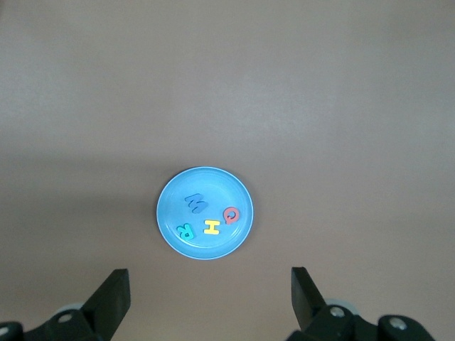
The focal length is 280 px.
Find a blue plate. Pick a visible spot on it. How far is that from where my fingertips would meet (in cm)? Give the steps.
Where the fingertips would meet: at (210, 271), depth ~ 16.4 cm
Blue plate: at (204, 209), depth ~ 57.9 cm
Ahead = object depth - fingertip depth = 57.9 - 16.4 = 41.5 cm
Right of the fingertips ~ -4.1 cm
Down from the fingertips ~ 2.1 cm
Straight-line distance = sqrt(ahead**2 + right**2 + down**2) = sqrt(41.5**2 + (-4.1)**2 + 2.1**2) = 41.8 cm
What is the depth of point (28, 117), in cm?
53.8
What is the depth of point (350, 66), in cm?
56.5
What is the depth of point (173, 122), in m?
0.557
